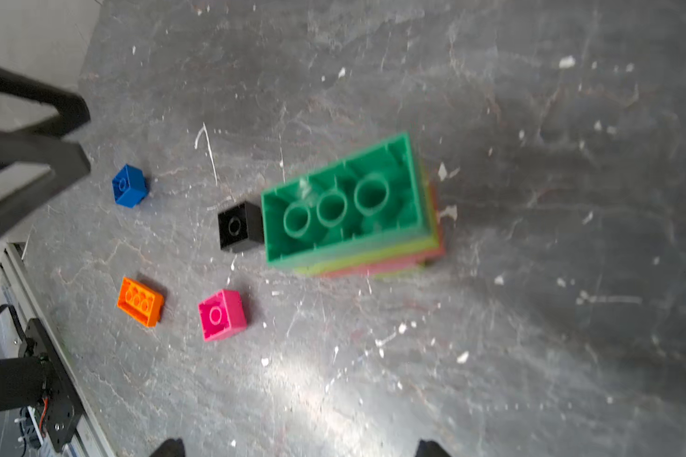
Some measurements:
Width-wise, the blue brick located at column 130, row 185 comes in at 0.044 m.
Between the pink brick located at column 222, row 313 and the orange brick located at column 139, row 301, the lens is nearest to the pink brick.
